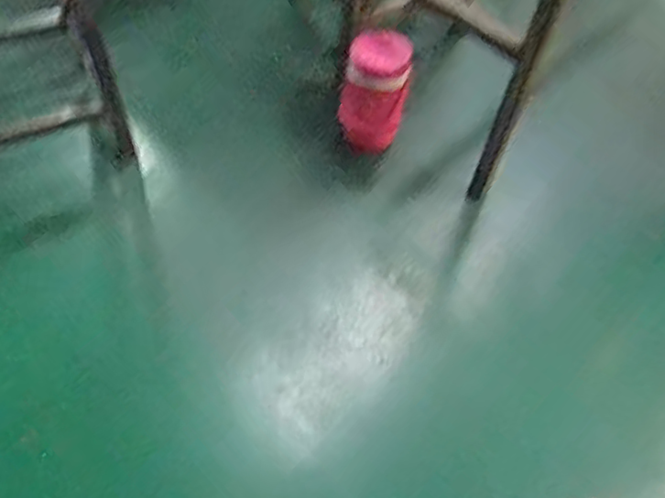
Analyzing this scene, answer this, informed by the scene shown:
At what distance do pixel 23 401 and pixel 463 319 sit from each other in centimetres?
84.1

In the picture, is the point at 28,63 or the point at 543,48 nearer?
the point at 543,48

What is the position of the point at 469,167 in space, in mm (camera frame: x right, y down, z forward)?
(255, -152, 1203)

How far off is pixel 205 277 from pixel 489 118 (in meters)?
0.636

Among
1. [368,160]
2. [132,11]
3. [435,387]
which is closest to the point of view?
[435,387]

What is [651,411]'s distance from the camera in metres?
1.292

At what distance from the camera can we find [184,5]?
1.824m

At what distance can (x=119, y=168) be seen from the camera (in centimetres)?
124.1

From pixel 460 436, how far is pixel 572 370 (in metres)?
0.340

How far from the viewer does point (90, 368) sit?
46.01 inches

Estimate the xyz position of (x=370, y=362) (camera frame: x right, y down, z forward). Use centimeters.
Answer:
(6.2, 18.5, 105.7)

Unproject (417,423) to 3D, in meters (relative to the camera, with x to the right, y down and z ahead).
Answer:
(0.140, 0.289, 1.070)

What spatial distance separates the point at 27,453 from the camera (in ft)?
3.580

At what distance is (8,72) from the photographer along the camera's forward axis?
1.284m

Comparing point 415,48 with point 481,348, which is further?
point 481,348

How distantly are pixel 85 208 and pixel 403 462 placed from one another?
71.9cm

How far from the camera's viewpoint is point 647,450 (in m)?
1.312

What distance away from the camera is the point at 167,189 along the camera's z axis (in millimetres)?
1327

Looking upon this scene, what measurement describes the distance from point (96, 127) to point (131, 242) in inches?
8.83

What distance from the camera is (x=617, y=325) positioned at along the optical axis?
1.252 meters

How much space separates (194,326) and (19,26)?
69.6 centimetres

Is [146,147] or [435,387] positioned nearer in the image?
[435,387]

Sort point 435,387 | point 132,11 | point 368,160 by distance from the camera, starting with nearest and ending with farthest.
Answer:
point 435,387
point 368,160
point 132,11
